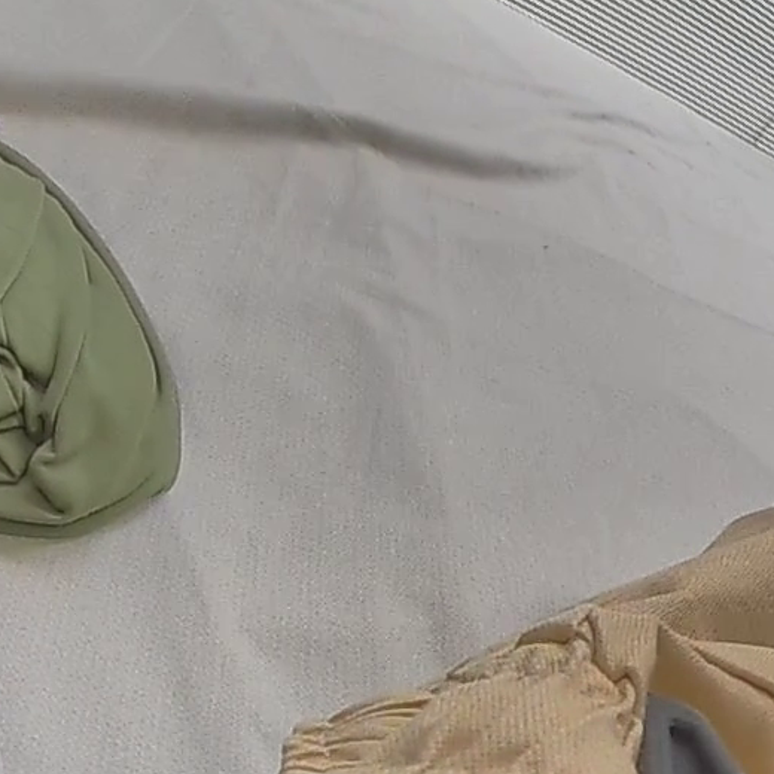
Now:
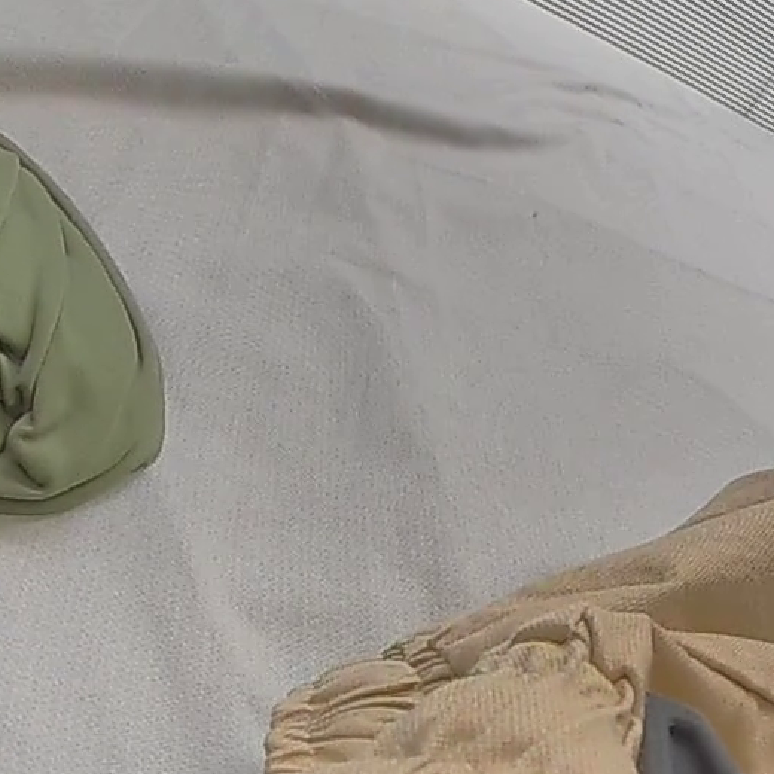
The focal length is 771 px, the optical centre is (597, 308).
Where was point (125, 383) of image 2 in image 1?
[144, 411]
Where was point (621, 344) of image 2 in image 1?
[627, 379]
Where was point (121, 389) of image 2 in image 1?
[140, 417]
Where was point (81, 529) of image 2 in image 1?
[97, 553]
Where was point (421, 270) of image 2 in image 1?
[433, 301]
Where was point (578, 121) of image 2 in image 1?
[590, 151]
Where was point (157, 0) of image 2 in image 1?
[179, 22]
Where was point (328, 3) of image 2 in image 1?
[347, 28]
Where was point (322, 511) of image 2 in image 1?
[331, 541]
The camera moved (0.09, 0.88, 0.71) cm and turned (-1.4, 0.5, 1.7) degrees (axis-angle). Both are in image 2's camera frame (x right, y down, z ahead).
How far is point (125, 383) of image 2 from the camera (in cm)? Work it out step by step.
Same point in image 1: (144, 411)
Lens distortion: too large to triangulate
Depth by eye ≈ 21.1 cm
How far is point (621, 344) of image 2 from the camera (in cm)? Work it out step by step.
Same point in image 1: (627, 379)
Lens distortion: small
Without the rotation = (627, 379) rotated by (1.4, -0.5, -1.7) degrees = (622, 359)
Disparity in y = 359 − 344 = 15 px
Pixels from centre = 359 − 308 = 51 px
Depth = (focal length × move down − pixels from centre × move ahead) ÷ disparity = (771 × 0.88 − 51 × 0.71) ÷ 15 = (678.48 − 36.21) ÷ 15 = 642.27 ÷ 15 = 42.8 cm
